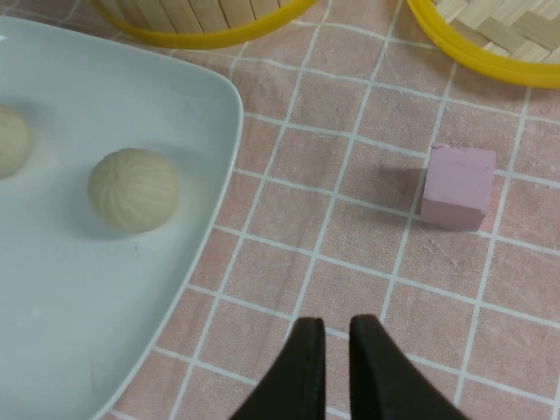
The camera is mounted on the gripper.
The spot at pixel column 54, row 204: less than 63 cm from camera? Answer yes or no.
Yes.
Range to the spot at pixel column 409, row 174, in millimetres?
It's about 321 mm away.
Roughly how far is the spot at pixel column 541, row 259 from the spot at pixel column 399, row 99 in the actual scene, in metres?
approx 0.131 m
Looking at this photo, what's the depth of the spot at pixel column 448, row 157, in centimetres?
About 28.3 cm from the camera.
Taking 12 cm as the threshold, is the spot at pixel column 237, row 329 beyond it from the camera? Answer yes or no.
Yes.
